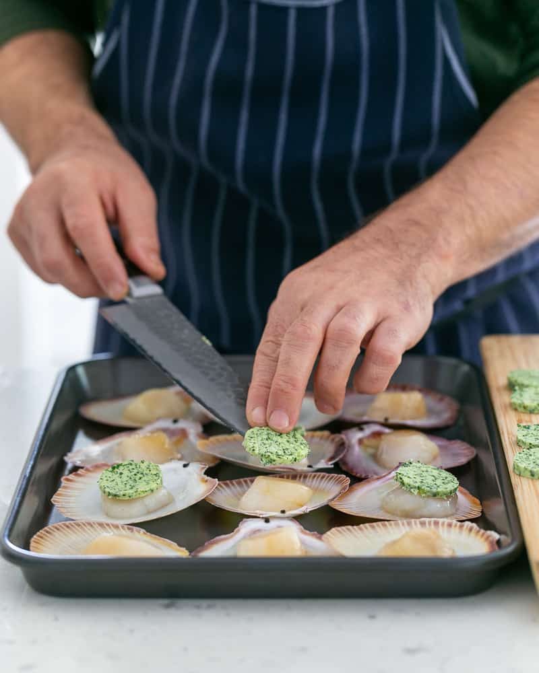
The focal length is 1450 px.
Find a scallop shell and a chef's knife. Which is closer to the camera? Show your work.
Scallop shell: at (395, 529), depth ≈ 75.7 cm
Chef's knife: at (179, 350), depth ≈ 88.9 cm
Comparison: 75.7 < 88.9
Closer: scallop shell
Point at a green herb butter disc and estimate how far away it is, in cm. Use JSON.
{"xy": [426, 480], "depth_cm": 79.0}
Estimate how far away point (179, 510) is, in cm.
79.9
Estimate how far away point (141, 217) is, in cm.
97.0
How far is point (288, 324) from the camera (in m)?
0.825
